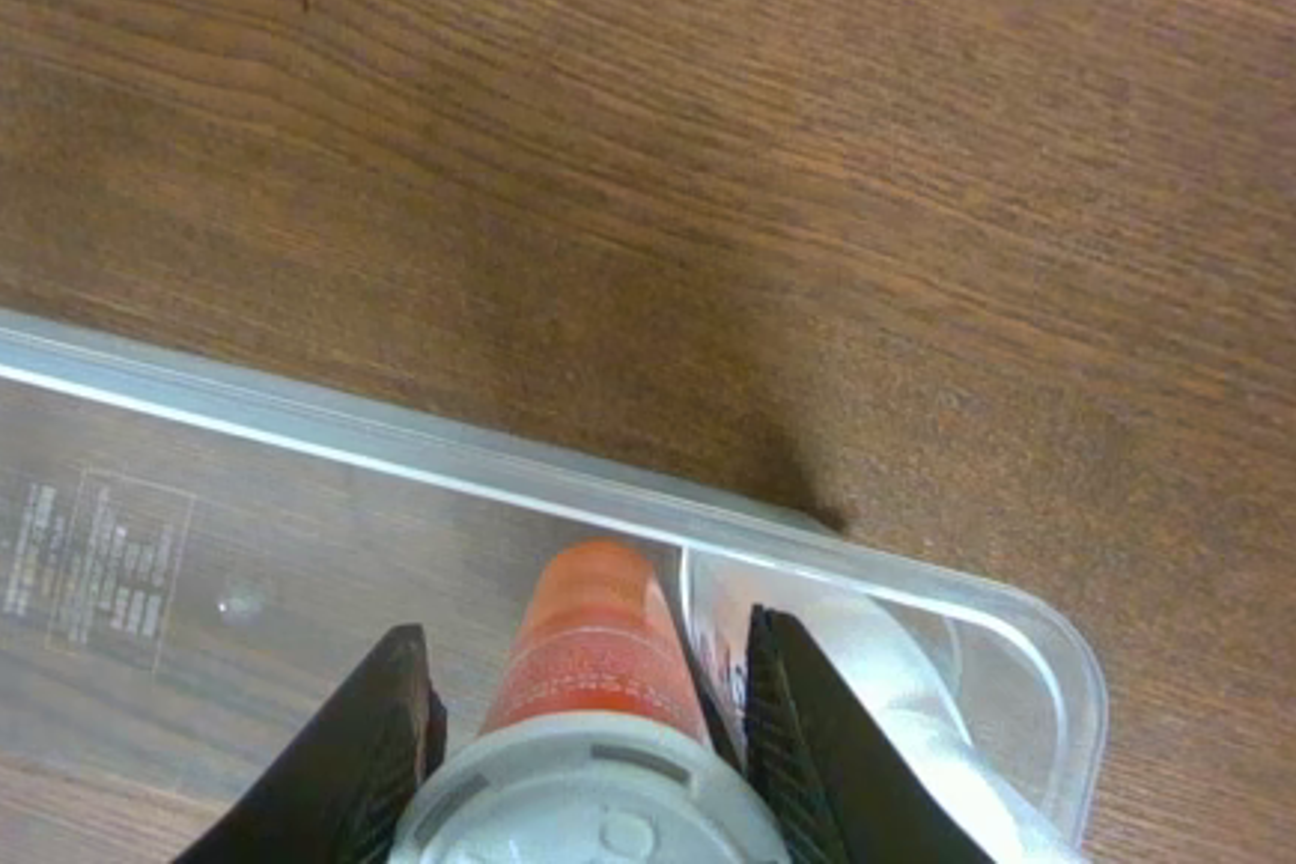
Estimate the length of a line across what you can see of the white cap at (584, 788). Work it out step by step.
Actual size ≈ 2.6 cm
Edges: (421, 788), (749, 788)
Size in the image = 749 - 421 = 328 px
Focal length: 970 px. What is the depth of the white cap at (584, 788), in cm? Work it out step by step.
Distance = focal length * actual size / size in the image = 970 * 2.6 / 328 = 7.7 cm
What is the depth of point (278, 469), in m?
0.250
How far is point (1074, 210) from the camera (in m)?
0.248
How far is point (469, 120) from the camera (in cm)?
24.8
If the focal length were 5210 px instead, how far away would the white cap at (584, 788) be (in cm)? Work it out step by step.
Distance = focal length * actual size / size in the image = 5210 * 2.6 / 328 = 41.3 cm
